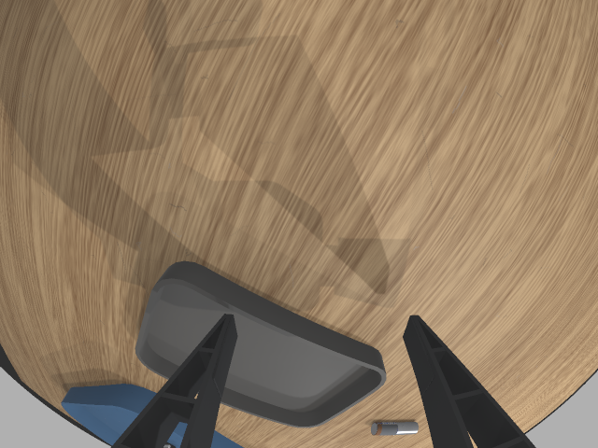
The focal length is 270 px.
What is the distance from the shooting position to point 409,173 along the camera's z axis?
120mm

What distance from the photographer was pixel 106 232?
13.8 cm

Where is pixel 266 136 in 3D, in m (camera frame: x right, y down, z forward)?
(-0.014, -0.038, 0.115)

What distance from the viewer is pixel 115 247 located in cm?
14.1

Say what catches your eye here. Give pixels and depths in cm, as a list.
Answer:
- battery (394, 428): 20.4 cm
- tray (261, 353): 16.6 cm

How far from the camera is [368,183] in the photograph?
0.122 m

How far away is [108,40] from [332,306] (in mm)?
193

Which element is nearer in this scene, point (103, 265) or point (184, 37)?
point (184, 37)

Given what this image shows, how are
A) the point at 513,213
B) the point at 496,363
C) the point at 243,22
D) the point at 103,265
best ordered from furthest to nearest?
the point at 496,363
the point at 103,265
the point at 513,213
the point at 243,22

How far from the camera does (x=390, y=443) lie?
0.244m

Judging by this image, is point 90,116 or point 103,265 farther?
point 103,265

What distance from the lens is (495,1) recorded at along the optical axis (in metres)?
0.079

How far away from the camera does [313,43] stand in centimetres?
9.8

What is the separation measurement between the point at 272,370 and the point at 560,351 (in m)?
0.321

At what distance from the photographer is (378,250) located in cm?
13.6

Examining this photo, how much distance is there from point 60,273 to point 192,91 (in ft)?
0.578

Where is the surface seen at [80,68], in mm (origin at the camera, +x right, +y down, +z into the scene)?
(-120, -85, 98)

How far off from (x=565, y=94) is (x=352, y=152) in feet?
0.473
